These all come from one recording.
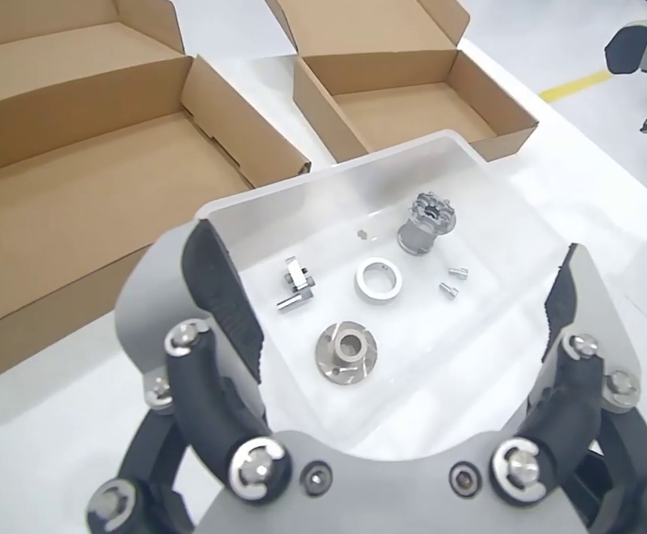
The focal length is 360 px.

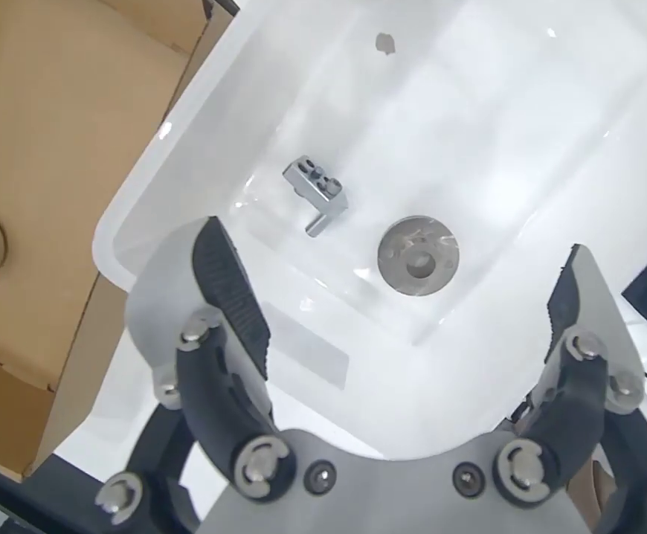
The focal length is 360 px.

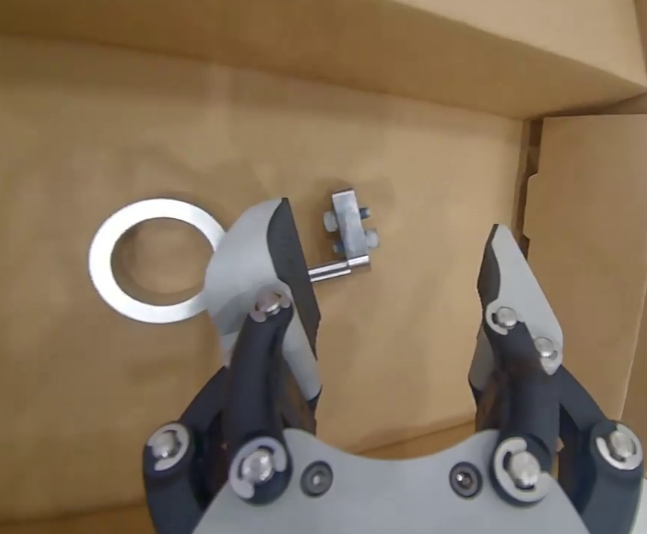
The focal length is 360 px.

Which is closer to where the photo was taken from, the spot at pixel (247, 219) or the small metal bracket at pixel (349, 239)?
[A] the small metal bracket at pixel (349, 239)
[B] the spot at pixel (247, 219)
[B] the spot at pixel (247, 219)
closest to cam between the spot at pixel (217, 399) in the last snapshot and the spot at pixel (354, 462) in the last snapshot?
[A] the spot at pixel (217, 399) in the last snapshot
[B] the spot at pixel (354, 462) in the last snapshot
[B] the spot at pixel (354, 462) in the last snapshot
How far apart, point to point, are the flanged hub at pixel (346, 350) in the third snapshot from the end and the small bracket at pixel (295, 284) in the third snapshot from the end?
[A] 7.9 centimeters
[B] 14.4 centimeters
[A] 7.9 centimeters
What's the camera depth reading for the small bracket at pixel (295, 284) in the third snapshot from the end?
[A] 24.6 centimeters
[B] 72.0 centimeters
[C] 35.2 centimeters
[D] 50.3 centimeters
[C] 35.2 centimeters
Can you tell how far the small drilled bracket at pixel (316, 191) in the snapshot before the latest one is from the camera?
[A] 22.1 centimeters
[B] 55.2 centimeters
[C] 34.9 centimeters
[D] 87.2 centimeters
[A] 22.1 centimeters
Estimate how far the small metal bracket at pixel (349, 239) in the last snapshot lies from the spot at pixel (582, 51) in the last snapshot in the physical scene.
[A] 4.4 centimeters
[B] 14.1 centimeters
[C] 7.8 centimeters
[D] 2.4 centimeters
[B] 14.1 centimeters
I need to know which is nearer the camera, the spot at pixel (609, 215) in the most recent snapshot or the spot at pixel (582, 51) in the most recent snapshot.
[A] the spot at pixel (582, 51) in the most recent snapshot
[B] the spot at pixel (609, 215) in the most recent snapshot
[A] the spot at pixel (582, 51) in the most recent snapshot
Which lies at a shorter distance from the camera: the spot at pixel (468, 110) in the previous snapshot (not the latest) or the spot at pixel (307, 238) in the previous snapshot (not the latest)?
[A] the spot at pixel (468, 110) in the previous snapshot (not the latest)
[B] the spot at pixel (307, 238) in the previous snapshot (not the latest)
[A] the spot at pixel (468, 110) in the previous snapshot (not the latest)
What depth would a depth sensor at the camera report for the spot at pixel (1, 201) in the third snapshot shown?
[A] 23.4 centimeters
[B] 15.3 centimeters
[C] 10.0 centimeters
[B] 15.3 centimeters
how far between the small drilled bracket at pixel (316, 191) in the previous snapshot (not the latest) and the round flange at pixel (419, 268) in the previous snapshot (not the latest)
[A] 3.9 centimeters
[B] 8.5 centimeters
[B] 8.5 centimeters
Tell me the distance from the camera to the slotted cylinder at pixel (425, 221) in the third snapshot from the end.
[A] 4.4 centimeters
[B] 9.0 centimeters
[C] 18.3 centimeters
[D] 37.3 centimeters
[D] 37.3 centimeters
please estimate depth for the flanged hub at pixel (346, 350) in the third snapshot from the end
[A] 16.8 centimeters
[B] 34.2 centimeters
[B] 34.2 centimeters
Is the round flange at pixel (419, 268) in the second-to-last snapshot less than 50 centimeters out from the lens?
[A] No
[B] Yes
[B] Yes
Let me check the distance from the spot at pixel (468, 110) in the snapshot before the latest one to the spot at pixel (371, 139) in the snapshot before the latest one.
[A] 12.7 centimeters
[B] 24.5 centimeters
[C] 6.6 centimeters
[C] 6.6 centimeters
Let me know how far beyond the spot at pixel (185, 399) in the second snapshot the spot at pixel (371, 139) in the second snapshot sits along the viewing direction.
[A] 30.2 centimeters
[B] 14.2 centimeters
[B] 14.2 centimeters
